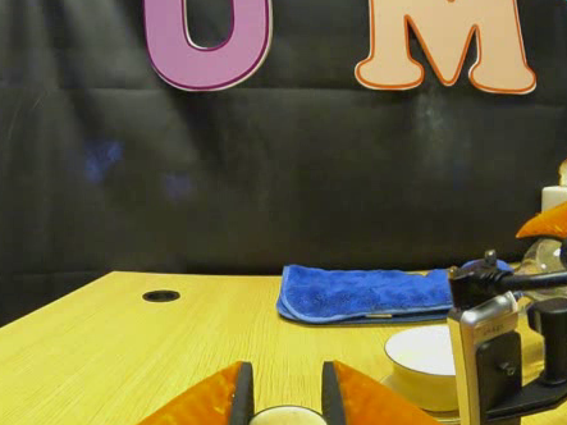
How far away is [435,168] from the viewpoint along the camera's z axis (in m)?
0.632

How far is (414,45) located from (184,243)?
0.533 meters

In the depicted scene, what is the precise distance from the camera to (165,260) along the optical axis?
68.0 centimetres

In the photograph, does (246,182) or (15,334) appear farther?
(246,182)

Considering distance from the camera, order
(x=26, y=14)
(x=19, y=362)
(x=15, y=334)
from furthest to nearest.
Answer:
(x=26, y=14) → (x=15, y=334) → (x=19, y=362)

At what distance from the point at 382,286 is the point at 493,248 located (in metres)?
0.297

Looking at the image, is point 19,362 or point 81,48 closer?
point 19,362

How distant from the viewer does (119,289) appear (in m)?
0.591

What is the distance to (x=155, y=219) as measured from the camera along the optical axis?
66.6cm

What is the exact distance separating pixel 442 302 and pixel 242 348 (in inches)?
8.69

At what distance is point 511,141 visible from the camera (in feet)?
2.029

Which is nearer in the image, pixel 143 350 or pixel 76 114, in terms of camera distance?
pixel 143 350

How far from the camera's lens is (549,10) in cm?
57.4

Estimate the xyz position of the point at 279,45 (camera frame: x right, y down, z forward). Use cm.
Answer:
(-0.7, -29.9, 59.7)

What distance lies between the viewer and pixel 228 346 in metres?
0.390

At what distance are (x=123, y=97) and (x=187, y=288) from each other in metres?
0.375

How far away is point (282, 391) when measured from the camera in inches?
11.57

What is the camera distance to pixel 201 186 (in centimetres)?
65.7

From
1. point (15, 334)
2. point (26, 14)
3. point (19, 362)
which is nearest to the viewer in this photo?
point (19, 362)

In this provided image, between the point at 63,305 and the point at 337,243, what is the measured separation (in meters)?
0.437

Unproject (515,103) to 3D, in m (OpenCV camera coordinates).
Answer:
(0.404, -0.211, 0.606)

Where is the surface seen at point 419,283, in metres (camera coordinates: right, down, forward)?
(0.165, 0.100, 0.473)

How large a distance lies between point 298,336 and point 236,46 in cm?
46.4
